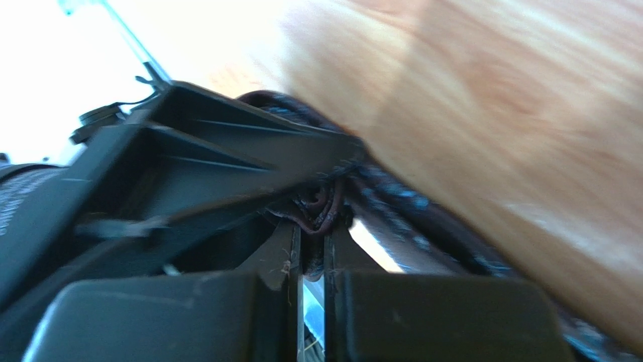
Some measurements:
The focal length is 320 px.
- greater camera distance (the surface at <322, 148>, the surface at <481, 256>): surface at <322, 148>
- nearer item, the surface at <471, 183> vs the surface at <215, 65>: surface at <471, 183>
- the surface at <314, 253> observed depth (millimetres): 104
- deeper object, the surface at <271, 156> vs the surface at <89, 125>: surface at <89, 125>
